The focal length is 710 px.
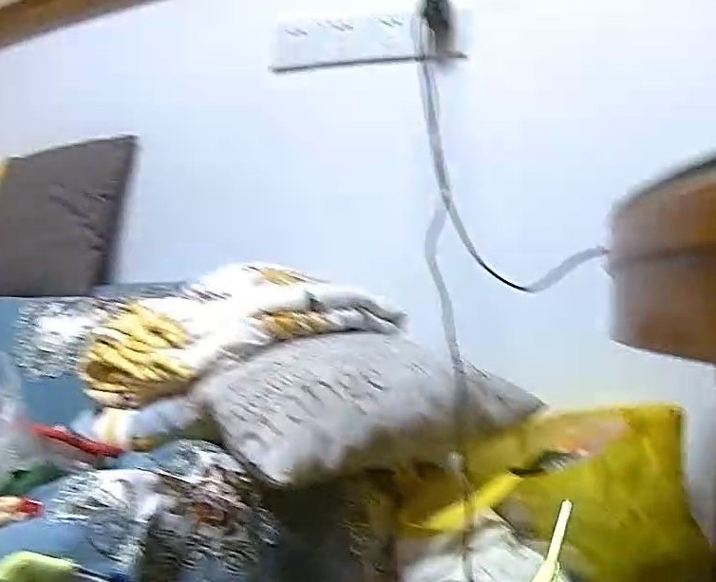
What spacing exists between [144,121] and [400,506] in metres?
0.914

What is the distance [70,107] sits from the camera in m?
1.400

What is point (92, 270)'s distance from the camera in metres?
1.227

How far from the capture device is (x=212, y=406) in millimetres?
682

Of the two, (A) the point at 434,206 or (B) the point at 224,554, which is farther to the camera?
(A) the point at 434,206

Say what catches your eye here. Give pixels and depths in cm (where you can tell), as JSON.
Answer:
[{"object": "lace", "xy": [547, 553]}, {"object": "grey pillow", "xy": [352, 403], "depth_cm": 69.4}]

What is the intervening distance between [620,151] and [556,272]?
0.217 meters

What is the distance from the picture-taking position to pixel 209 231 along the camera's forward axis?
1.260 m

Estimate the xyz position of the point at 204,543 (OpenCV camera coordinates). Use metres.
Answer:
(-0.137, 0.206, 0.568)

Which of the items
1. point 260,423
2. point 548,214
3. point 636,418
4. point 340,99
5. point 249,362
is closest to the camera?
point 260,423

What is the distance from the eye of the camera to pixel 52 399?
3.062 ft

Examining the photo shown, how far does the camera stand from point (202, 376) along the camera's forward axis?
2.372 ft

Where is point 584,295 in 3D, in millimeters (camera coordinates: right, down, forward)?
(337, 2, 1031)

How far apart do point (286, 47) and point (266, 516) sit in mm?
875

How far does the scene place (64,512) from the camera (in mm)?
493

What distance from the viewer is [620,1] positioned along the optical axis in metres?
1.043

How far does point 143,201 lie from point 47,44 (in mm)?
521

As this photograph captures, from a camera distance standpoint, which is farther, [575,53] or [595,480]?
[575,53]
